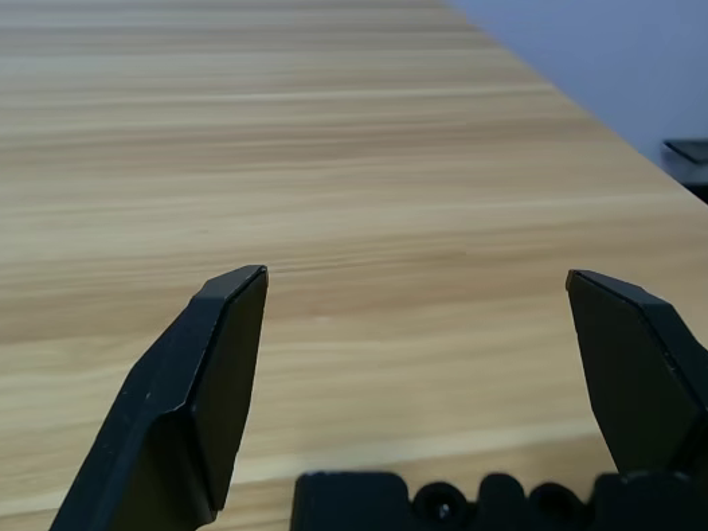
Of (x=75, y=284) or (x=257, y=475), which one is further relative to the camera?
(x=75, y=284)

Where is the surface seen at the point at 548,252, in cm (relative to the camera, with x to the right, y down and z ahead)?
(11.2, -0.8, 29.9)

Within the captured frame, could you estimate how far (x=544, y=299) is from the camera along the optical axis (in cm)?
26.9

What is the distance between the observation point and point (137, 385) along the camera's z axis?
84mm

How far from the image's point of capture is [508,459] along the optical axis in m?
0.197

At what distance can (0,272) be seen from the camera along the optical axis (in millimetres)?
269

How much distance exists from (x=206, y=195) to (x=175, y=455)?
263 mm

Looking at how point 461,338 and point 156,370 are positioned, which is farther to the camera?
point 461,338

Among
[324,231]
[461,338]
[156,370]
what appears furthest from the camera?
[324,231]

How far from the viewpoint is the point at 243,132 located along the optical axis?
0.386 meters

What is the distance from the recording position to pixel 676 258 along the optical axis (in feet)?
0.975

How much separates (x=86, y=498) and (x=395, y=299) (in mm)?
206

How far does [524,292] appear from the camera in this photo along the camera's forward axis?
10.71 inches

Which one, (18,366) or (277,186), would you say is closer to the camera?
(18,366)

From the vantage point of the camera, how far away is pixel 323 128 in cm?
39.4

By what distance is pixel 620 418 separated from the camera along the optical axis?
0.333 feet

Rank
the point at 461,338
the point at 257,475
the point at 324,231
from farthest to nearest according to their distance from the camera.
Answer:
the point at 324,231
the point at 461,338
the point at 257,475

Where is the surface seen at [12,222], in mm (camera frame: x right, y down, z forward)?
(-193, -24, 304)

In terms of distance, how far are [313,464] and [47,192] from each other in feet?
0.800

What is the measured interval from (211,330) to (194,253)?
20.1 cm

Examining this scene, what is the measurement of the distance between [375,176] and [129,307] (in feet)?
0.565

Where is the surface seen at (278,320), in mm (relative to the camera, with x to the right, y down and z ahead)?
(-35, 26, 252)

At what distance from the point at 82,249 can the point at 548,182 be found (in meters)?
0.289
